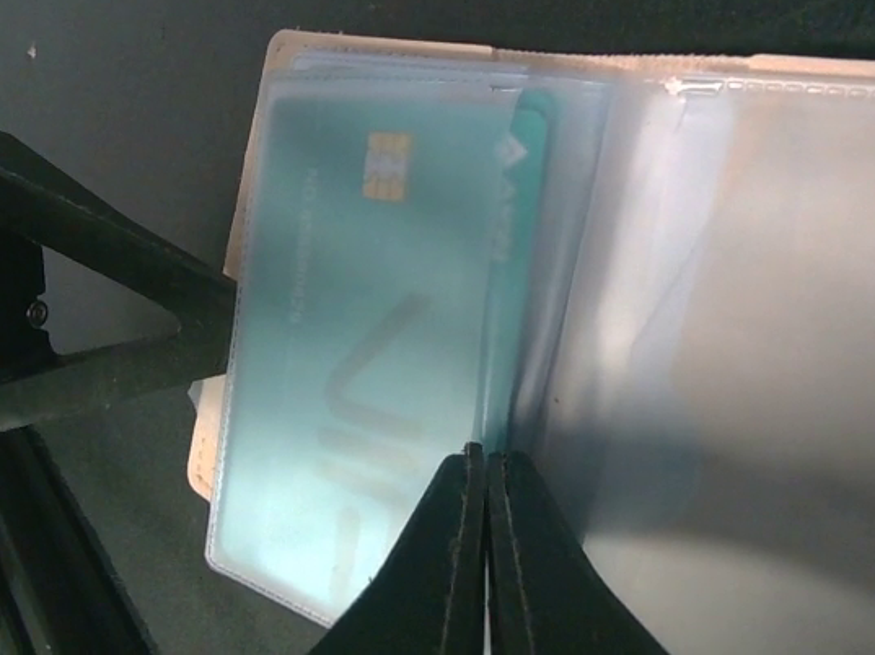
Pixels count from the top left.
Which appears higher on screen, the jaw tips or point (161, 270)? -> point (161, 270)
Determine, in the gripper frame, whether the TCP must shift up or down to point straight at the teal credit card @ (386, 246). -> up
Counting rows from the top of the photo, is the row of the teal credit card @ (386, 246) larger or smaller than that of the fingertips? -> smaller
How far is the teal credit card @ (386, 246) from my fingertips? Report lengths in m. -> approximately 0.040 meters
